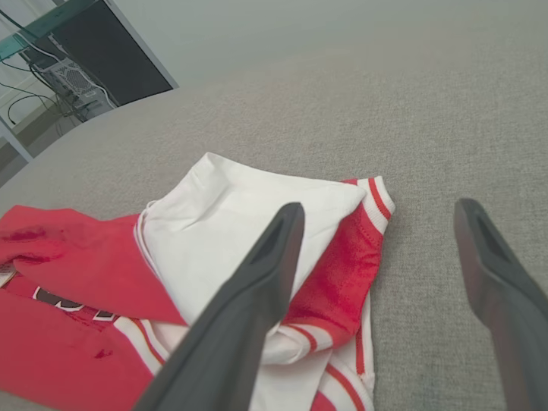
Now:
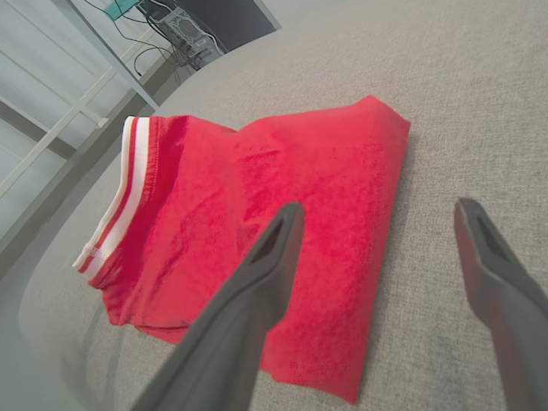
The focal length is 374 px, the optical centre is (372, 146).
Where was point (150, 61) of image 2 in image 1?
[28, 110]
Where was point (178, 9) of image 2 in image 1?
[67, 60]
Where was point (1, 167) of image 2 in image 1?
out of view
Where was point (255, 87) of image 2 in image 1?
[136, 144]
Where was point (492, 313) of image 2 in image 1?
on the gripper
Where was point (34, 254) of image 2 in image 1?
out of view
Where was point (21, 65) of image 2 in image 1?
out of view
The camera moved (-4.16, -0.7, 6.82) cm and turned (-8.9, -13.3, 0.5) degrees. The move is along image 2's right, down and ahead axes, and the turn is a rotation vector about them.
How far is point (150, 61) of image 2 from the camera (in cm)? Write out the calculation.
Same point in image 1: (28, 110)
Lens distortion: too large to triangulate
Estimated depth ≈ 155.1 cm
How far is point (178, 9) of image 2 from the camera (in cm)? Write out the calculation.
Same point in image 1: (67, 60)
Lens distortion: too large to triangulate
Estimated depth ≈ 113.5 cm
